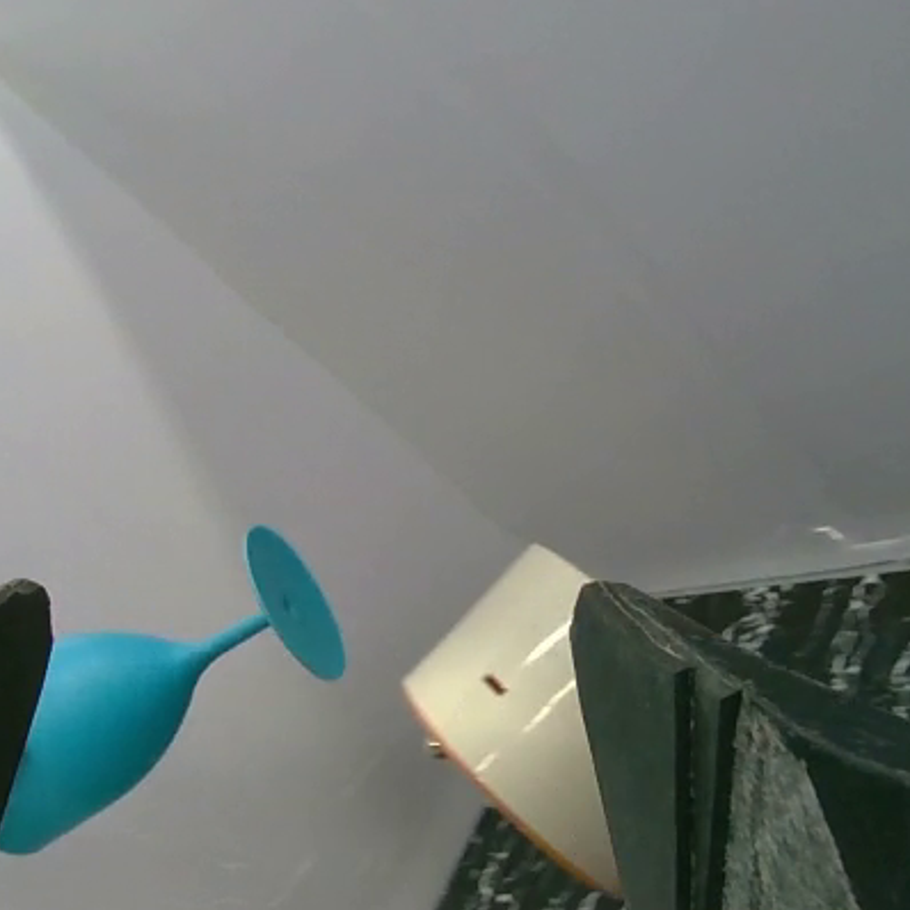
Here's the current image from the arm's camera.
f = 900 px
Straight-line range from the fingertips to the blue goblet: 0.262 m.
